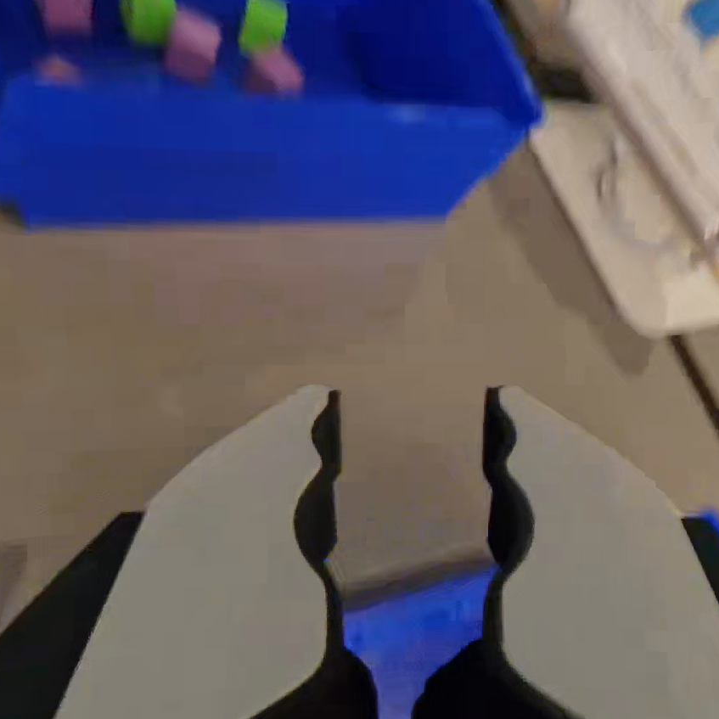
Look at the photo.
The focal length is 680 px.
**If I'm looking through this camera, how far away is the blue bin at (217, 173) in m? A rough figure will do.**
0.37 m

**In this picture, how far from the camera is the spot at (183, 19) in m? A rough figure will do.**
0.45 m

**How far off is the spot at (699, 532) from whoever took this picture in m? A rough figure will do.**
0.09 m

